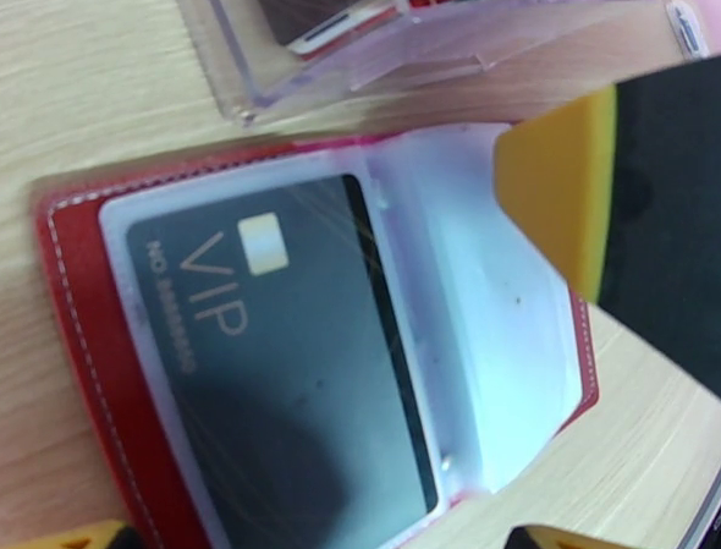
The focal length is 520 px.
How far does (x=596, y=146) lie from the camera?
0.239ft

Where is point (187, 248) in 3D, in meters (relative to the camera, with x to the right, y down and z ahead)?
(-0.032, -0.005, 0.093)

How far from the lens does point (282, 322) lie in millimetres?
102

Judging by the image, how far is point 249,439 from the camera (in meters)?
0.096

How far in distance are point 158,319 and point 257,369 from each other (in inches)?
0.86

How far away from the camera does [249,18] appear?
10.8cm

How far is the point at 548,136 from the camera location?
8.4 centimetres

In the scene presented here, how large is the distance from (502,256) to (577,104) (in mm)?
59

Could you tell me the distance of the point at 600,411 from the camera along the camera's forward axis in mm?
186

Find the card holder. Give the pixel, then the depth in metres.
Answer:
[87,324], 0.082 metres

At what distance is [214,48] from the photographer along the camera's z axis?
0.107 m

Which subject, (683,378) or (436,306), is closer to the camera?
(436,306)

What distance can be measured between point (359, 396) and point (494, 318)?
4.0cm

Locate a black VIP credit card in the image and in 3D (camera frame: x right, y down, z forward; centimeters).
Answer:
[289, 386], at (-1.4, 2.2, 10.1)

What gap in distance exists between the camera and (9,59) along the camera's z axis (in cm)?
8.1

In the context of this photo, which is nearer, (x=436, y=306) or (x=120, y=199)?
(x=120, y=199)

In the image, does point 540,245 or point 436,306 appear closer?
point 540,245

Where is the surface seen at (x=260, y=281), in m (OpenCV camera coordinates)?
(-0.019, 0.001, 0.100)

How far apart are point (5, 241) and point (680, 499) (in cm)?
35.6
